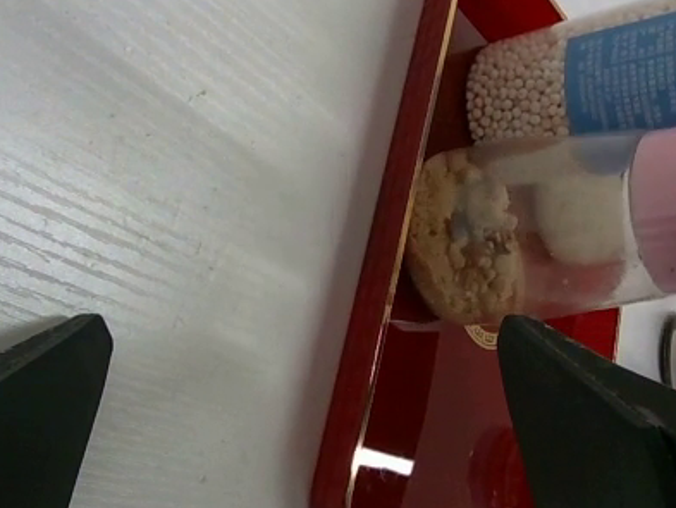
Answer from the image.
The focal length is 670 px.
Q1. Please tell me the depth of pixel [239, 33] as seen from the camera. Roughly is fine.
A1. It's roughly 7 inches from the lens.

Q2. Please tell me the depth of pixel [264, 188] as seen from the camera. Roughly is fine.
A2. It's roughly 8 inches from the lens.

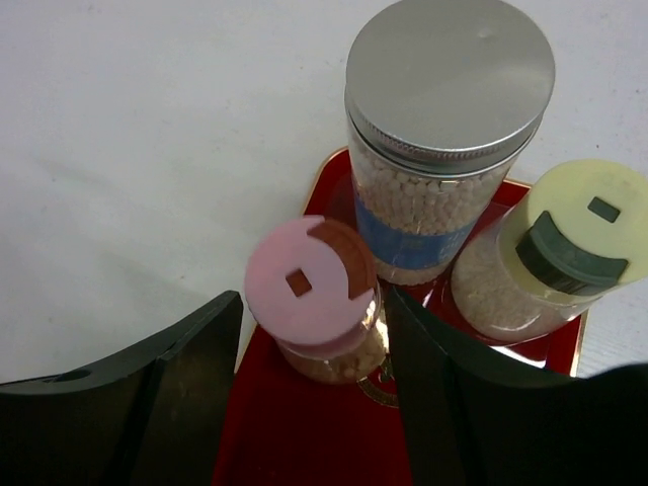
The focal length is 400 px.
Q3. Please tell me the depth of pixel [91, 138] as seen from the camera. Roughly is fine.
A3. It's roughly 12 inches from the lens.

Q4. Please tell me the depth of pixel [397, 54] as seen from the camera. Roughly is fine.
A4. It's roughly 5 inches from the lens.

